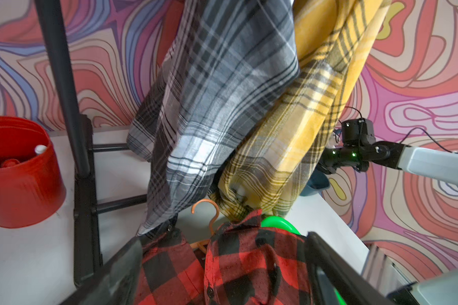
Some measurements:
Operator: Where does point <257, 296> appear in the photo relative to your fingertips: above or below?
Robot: Point <257, 296> appears below the fingertips in the photo.
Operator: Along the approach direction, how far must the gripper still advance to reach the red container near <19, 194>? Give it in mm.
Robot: Something like 138 millimetres.
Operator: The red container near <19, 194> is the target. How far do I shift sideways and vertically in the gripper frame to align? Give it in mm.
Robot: Go 295 millimetres to the left and 82 millimetres down.
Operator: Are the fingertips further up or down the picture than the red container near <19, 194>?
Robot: The fingertips are further down in the picture.
